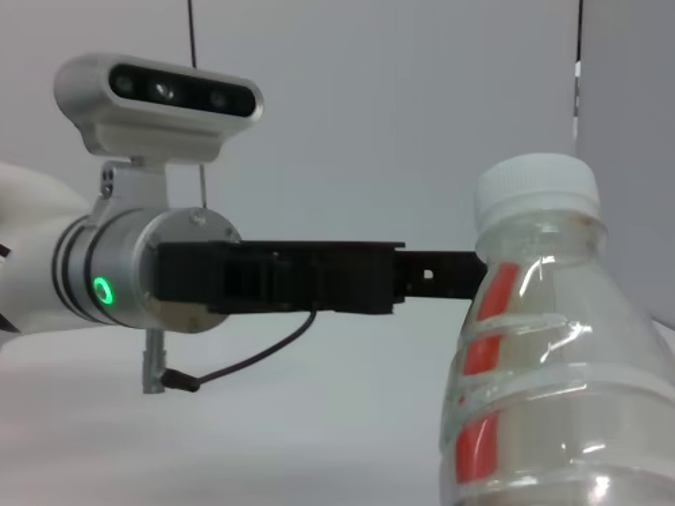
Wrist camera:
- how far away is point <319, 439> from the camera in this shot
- 559 millimeters.
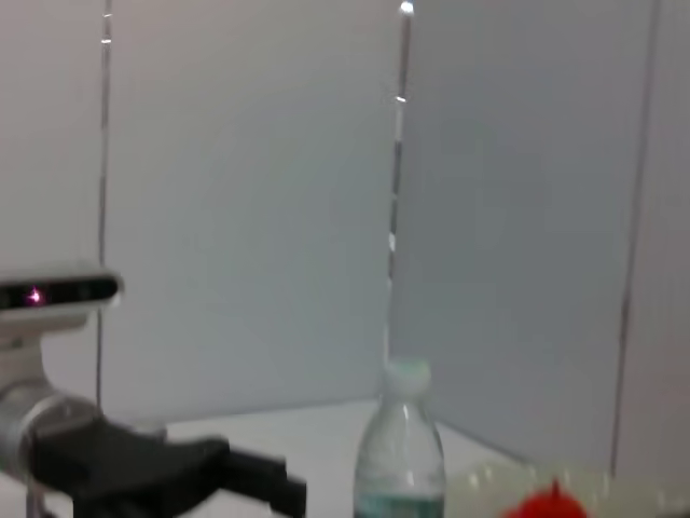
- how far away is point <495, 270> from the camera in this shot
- 759 millimeters.
